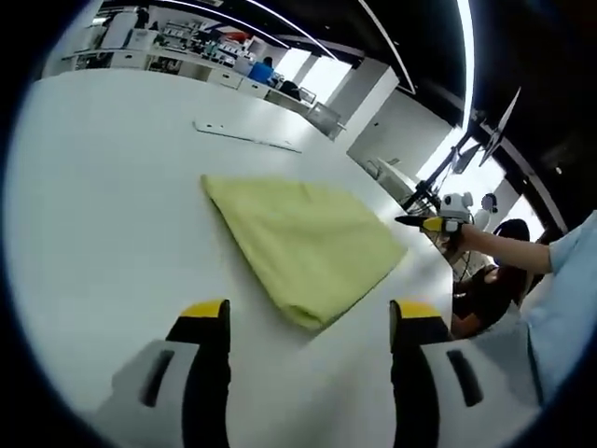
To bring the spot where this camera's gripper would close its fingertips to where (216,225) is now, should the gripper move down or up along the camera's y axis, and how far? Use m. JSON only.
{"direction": "up", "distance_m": 0.044}

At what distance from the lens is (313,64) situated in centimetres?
478.9

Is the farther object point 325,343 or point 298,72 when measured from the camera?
point 298,72

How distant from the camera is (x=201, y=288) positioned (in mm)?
126

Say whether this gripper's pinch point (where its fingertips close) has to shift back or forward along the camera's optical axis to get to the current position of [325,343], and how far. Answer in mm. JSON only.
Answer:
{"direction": "forward", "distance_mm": 22}

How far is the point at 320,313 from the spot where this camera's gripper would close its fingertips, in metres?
0.06

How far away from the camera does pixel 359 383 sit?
12.7 centimetres

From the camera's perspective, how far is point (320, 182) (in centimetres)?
41.7

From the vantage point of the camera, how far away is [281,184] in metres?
0.30

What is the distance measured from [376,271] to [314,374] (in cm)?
19.2

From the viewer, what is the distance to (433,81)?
2.63m

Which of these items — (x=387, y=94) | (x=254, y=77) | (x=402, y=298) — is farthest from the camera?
(x=387, y=94)

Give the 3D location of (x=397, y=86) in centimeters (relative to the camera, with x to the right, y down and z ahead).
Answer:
(234.4, -345.5, 387.9)

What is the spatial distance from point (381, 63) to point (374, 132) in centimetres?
187.3

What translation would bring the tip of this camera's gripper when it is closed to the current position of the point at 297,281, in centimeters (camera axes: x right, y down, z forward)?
(-0.8, 0.9, 5.8)

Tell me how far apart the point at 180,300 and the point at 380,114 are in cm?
546.2

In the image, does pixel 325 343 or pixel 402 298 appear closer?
pixel 325 343

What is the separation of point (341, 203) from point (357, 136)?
5048 millimetres

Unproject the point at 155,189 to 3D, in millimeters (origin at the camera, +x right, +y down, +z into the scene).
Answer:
(-157, -30, 156)

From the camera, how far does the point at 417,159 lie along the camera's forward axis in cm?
405.9

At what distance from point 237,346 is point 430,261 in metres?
0.56

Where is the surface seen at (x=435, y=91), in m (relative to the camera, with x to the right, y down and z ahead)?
(2.771, -2.764, 2.937)

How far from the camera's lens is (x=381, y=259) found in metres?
0.32

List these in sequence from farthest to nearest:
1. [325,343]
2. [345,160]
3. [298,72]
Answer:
[298,72]
[345,160]
[325,343]

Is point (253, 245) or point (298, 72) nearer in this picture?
point (253, 245)

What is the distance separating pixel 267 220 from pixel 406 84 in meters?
5.28

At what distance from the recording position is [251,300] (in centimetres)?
14.3
